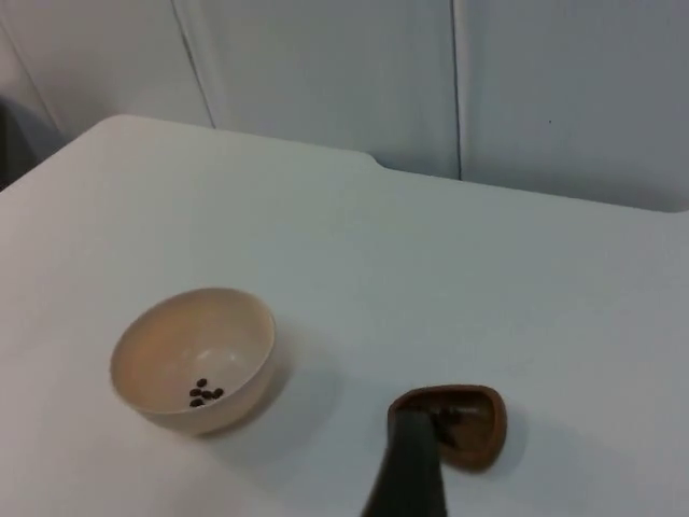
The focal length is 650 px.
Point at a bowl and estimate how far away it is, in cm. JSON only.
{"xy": [195, 357], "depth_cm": 63.7}
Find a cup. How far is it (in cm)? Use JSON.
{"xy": [474, 425], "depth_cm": 53.9}
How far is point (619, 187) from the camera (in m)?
0.757
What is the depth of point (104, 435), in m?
0.595
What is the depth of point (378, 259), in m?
0.730
